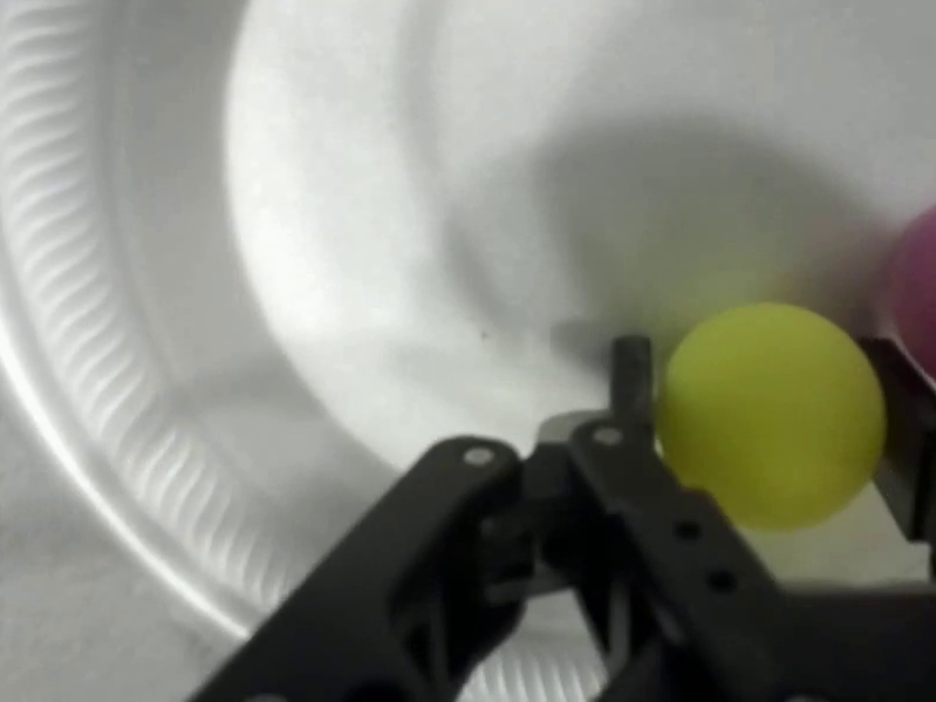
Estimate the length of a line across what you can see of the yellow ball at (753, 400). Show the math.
True size ≈ 4.0 cm
Opposite edges: (678, 342), (864, 485)
Apparent size = √((864 - 678)² + (485 - 342)²) = 235 px
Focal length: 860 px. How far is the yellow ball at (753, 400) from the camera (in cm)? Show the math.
Depth = focal length × true size / apparent size = 860 × 4.0 / 235 = 14.6 cm
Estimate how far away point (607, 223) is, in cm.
16.2
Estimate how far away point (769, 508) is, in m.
0.146
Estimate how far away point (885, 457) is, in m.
0.150
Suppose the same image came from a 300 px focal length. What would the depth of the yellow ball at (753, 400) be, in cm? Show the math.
Depth = focal length × true size / apparent size = 300 × 4.0 / 235 = 5.1 cm
